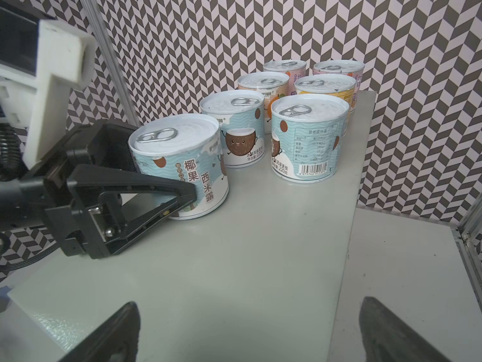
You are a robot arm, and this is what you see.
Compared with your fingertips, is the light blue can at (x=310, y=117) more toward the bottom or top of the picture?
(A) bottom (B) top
B
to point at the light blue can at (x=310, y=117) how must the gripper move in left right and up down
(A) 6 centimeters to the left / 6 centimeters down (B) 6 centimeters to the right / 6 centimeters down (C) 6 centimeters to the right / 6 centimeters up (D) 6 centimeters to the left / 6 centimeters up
C
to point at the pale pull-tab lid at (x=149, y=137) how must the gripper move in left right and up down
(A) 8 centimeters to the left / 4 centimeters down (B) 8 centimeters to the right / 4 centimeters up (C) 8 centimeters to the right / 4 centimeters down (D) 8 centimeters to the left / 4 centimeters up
D
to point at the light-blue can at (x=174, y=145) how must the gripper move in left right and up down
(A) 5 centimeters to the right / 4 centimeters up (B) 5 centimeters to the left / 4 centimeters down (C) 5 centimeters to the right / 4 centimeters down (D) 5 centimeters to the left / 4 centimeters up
D
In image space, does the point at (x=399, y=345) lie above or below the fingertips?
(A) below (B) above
A
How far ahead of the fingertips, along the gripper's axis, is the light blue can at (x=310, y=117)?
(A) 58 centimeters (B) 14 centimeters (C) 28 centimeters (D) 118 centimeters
B
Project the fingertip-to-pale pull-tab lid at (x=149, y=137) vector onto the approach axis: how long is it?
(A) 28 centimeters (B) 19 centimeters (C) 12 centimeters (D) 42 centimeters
C
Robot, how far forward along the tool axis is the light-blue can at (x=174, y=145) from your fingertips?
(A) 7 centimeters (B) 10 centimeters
B
